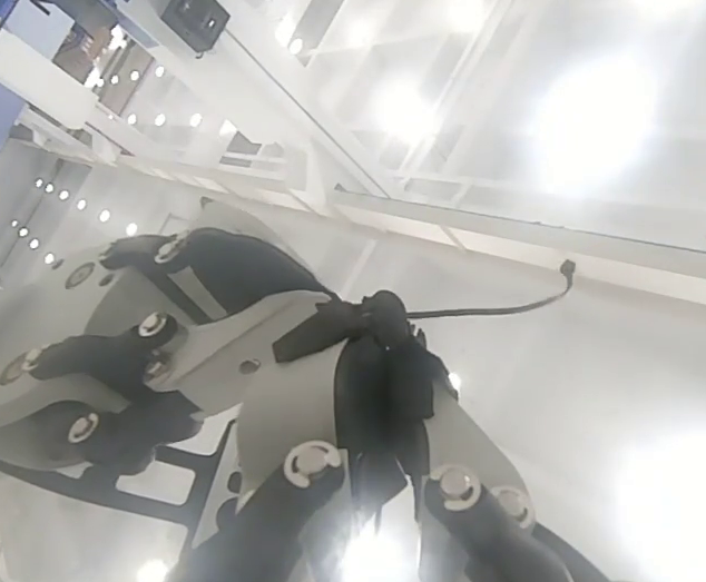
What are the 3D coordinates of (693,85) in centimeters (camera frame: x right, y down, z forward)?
(202.1, -118.7, 296.5)

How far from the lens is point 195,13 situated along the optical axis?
3406 mm

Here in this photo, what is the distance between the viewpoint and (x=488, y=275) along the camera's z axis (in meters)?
3.379

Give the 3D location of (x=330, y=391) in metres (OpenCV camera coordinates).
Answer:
(-0.005, 0.025, 0.118)

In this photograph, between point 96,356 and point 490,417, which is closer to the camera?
point 96,356

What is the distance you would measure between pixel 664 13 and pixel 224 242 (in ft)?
13.447

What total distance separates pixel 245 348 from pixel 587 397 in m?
2.867

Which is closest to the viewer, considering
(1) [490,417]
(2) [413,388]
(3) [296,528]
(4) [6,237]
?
(3) [296,528]

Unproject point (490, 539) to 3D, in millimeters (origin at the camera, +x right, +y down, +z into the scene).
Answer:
(24, 43, 79)

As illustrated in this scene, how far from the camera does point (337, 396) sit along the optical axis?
118mm

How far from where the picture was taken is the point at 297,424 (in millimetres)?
116

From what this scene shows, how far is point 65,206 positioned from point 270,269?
302.95 inches

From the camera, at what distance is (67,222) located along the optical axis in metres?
6.839

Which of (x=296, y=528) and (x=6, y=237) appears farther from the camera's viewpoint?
(x=6, y=237)

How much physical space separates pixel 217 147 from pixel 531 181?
13.232 feet

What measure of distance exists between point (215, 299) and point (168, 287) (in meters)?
0.016

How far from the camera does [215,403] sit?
0.157 m

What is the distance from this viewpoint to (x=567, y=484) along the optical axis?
239.1 cm

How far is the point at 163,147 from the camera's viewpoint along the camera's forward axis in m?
6.512

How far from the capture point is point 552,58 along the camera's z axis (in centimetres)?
370.9

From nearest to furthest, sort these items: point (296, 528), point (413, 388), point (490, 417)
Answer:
point (296, 528)
point (413, 388)
point (490, 417)

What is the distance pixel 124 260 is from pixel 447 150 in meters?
3.884
